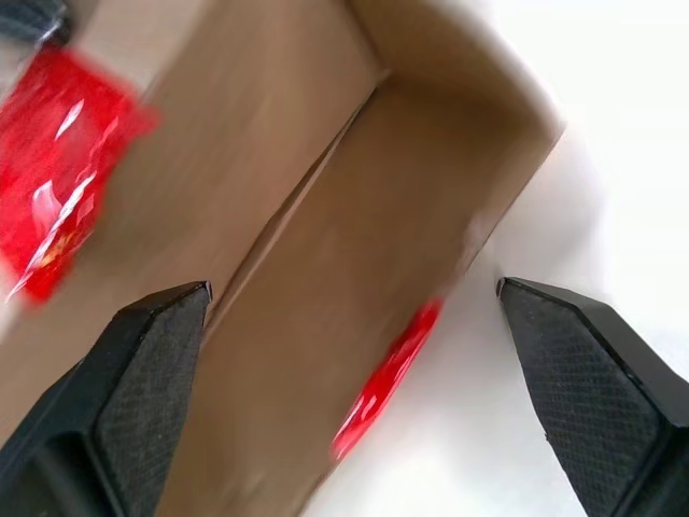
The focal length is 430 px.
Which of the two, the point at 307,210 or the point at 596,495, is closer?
the point at 596,495

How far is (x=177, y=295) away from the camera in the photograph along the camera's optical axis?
83 mm

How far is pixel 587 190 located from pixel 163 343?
3.90 inches

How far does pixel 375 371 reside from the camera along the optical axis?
0.099 meters

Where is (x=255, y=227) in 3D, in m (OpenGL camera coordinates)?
(-0.024, 0.008, -0.125)

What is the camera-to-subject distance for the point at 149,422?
68 millimetres

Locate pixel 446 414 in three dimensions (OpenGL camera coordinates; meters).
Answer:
(0.026, -0.037, -0.100)

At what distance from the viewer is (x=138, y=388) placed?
0.064m

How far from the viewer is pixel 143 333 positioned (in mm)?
68

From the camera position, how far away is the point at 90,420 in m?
0.055

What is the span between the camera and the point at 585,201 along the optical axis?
0.101 meters

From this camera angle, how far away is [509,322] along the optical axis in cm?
9.2

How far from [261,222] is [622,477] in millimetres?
100

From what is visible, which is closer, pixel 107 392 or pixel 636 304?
pixel 107 392

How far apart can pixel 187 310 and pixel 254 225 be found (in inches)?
1.69

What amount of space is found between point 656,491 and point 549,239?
58mm

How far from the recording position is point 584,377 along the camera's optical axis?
0.228 feet

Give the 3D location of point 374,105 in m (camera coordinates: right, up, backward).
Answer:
(0.011, 0.043, -0.121)

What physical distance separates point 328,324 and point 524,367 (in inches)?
1.83

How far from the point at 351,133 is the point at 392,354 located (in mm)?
65
